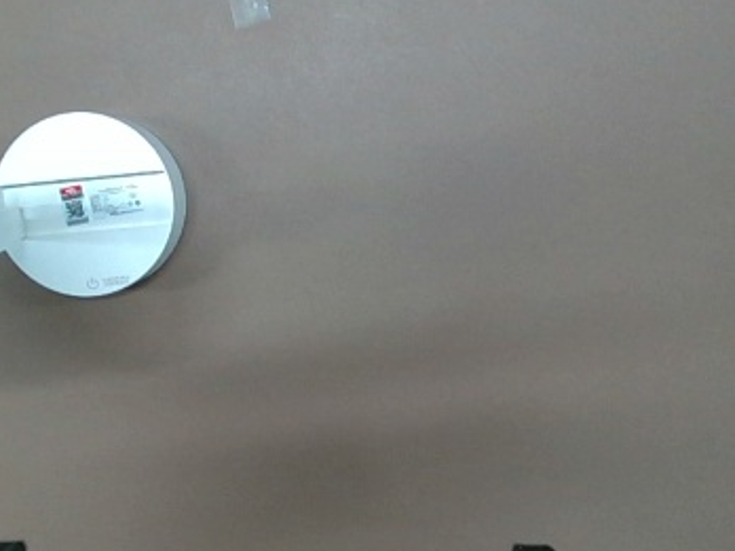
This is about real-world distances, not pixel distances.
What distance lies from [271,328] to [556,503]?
0.230 m

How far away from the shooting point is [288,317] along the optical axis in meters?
0.553

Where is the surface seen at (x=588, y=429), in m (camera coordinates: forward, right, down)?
(0.567, 0.149, 0.104)

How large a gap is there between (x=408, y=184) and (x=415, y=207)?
0.63 inches

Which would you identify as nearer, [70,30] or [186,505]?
[70,30]

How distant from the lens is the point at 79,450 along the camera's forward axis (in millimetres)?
564

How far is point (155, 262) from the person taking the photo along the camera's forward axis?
514mm

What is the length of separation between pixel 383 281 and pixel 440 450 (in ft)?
0.405

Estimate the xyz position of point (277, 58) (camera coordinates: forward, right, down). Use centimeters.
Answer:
(53.0, -5.9, -14.2)

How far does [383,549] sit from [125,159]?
0.319 m

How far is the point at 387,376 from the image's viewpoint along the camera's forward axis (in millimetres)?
560

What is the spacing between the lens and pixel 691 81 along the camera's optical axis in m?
0.536

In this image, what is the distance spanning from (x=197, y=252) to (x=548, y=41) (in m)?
0.268

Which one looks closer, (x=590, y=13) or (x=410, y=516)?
(x=590, y=13)

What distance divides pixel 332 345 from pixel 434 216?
11.0cm

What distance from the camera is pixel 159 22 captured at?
20.67 inches

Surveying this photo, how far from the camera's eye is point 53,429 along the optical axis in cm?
56.2

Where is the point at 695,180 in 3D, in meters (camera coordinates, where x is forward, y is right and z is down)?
(0.545, 0.214, -0.063)

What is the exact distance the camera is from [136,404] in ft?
1.838

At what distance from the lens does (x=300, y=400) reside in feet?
1.842
